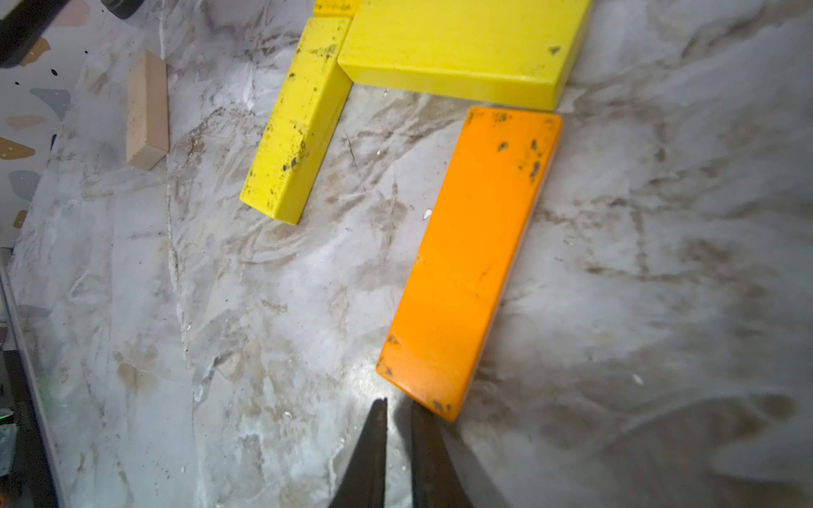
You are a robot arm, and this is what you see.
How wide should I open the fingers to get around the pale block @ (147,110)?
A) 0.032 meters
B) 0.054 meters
A
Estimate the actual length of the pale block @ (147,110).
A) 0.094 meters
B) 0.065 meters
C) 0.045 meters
A
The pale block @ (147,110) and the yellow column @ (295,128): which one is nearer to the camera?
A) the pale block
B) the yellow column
B
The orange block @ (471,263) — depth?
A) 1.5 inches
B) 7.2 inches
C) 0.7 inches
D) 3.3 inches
D
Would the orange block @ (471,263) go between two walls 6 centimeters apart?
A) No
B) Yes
B
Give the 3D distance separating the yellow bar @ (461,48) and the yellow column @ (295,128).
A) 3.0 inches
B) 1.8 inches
A
